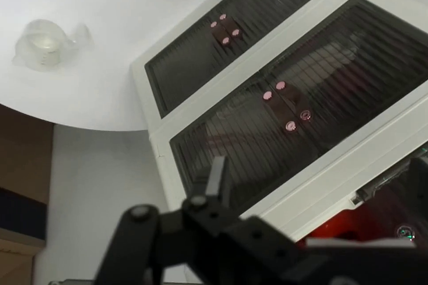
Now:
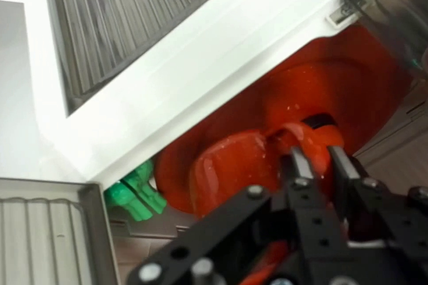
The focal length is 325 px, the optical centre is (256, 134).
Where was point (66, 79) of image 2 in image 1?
hidden
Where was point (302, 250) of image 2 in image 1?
on the gripper
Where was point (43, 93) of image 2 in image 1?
hidden
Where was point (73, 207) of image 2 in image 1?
out of view
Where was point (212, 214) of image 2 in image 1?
on the gripper
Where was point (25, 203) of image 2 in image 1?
out of view
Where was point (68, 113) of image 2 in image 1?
hidden
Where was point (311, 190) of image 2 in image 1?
on the gripper
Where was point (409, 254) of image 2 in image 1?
on the gripper
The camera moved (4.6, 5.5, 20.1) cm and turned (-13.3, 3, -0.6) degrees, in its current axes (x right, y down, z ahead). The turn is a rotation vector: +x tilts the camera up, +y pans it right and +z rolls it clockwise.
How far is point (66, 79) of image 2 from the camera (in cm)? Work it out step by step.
Same point in image 1: hidden, so can't triangulate
Depth ≈ 26.4 cm
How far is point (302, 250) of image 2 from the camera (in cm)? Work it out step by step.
Same point in image 1: it moves with the camera, so can't triangulate
Depth ≈ 8.7 cm
